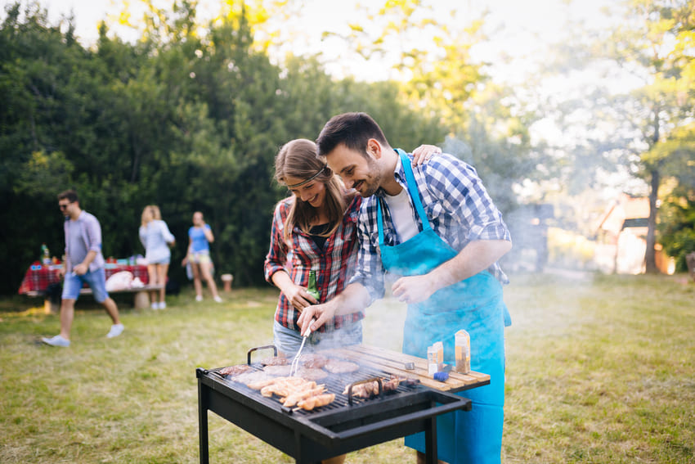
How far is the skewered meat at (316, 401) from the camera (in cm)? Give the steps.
Edge pixels: (298, 408), (335, 395)
True size ≈ 14.2 cm
Size in pixels = √((335 − 298)² + (408 − 395)²) = 39 px
Focal length ≈ 470 px
Depth = focal length × true size ÷ size in pixels = 470 × 14.2 ÷ 39 = 171.1 cm
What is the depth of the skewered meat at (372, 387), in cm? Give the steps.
Edge pixels: (342, 394), (401, 380)
True size ≈ 22.7 cm
Size in pixels = √((401 − 342)² + (394 − 380)²) = 61 px
Depth = focal length × true size ÷ size in pixels = 470 × 22.7 ÷ 61 = 174.9 cm
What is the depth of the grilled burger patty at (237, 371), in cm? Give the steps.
Edge pixels: (218, 373), (251, 367)
True size ≈ 15.6 cm
Size in pixels = √((251 − 218)² + (373 − 367)²) = 34 px
Depth = focal length × true size ÷ size in pixels = 470 × 15.6 ÷ 34 = 215.6 cm
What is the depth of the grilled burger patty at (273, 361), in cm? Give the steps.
Edge pixels: (261, 361), (290, 360)
True size ≈ 14.7 cm
Size in pixels = √((290 − 261)² + (361 − 360)²) = 29 px
Depth = focal length × true size ÷ size in pixels = 470 × 14.7 ÷ 29 = 238.2 cm
